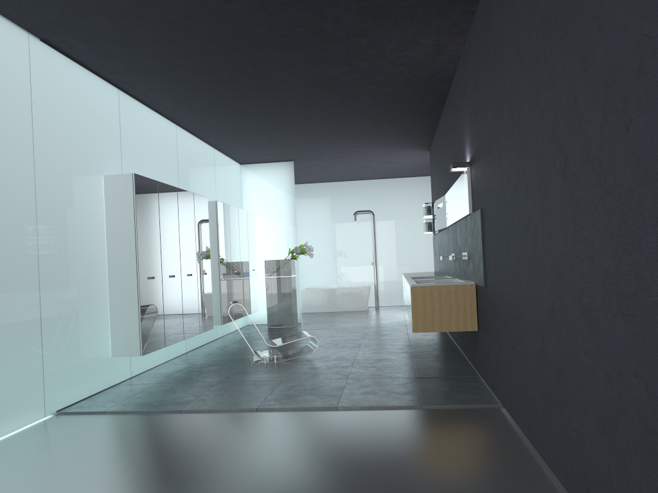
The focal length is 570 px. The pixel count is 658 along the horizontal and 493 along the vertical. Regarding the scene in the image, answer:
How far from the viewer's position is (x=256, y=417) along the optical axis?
17.3ft

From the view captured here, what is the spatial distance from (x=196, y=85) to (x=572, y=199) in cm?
579

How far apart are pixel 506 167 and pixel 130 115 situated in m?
5.35

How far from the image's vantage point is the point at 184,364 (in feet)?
27.0

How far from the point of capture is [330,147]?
1197cm

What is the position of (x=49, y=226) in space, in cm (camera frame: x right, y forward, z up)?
(-284, 579, 33)

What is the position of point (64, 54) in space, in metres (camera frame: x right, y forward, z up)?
(-2.88, 6.20, 2.22)

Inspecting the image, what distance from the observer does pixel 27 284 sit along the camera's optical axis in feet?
17.8

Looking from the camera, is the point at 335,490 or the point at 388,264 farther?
the point at 388,264

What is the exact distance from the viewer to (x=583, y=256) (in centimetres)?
279

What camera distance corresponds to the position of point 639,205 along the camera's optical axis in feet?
7.00

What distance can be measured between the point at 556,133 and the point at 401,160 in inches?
431

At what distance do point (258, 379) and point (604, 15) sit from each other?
557 cm

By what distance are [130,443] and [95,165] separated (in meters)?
3.55

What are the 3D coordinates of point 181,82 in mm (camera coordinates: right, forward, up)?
(-1898, 7331, 2272)

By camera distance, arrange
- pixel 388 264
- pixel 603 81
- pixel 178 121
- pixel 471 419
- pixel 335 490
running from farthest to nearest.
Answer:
pixel 388 264, pixel 178 121, pixel 471 419, pixel 335 490, pixel 603 81

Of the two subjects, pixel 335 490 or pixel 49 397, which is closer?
pixel 335 490

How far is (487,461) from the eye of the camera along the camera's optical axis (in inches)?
152

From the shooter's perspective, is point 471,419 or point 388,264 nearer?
point 471,419

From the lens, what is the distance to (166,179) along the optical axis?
29.2ft

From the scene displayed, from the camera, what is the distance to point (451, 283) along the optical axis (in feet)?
21.3

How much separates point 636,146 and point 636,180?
12 cm

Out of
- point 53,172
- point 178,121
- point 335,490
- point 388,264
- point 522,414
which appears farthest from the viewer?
point 388,264
